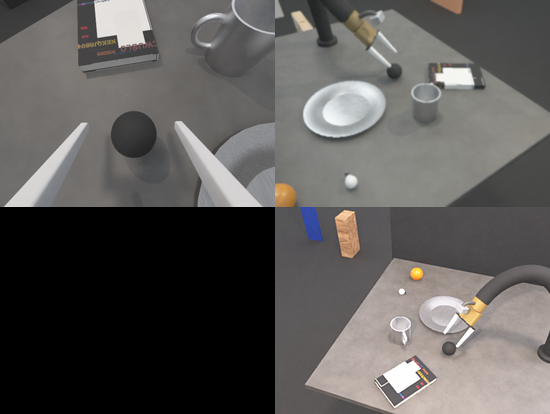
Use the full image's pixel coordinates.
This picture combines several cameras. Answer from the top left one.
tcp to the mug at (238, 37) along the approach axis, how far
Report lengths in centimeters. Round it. The mug at (238, 37) is 7 cm ahead.
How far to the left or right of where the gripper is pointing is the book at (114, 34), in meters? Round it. 0.03 m left or so.
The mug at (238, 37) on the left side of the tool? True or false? False
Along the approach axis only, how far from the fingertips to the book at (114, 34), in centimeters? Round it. About 17 cm.
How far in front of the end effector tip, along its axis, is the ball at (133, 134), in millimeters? 14 mm forward.
